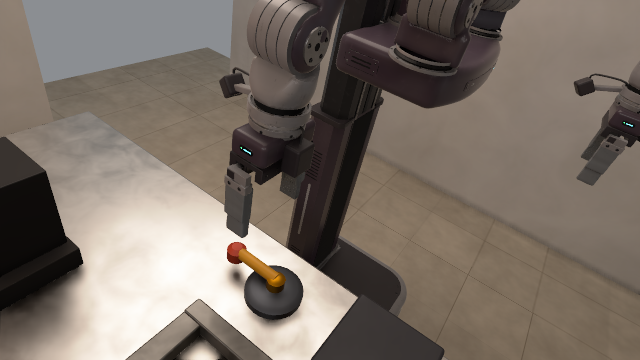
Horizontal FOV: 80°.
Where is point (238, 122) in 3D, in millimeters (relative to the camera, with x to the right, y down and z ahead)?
(-553, -390, 2600)

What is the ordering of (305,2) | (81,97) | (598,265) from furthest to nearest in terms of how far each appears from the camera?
(81,97)
(598,265)
(305,2)

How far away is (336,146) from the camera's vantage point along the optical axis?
3.338 ft

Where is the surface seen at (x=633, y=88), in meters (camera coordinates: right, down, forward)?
(0.514, -0.150, 0.628)

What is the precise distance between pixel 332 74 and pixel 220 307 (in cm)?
60.3

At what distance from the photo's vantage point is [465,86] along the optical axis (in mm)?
746

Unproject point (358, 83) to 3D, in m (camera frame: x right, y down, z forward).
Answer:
(0.093, -0.234, 0.930)

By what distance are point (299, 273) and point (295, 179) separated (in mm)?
189

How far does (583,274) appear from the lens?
2.057 m

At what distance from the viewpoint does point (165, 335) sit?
44.0 centimetres

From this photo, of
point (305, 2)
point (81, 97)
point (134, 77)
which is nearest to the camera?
point (305, 2)

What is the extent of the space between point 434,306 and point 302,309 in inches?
51.12

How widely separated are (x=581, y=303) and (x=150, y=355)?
2120mm

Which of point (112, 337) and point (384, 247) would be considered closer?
point (112, 337)

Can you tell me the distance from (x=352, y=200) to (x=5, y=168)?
1.809 m

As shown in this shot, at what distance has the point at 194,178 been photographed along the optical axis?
206.7cm

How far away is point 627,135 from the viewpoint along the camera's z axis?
0.635 m

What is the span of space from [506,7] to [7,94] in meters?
1.737

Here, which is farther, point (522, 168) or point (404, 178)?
point (404, 178)

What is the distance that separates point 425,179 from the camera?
2.446 m

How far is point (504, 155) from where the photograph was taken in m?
2.104

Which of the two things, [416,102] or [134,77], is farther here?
[134,77]

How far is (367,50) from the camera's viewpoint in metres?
0.732
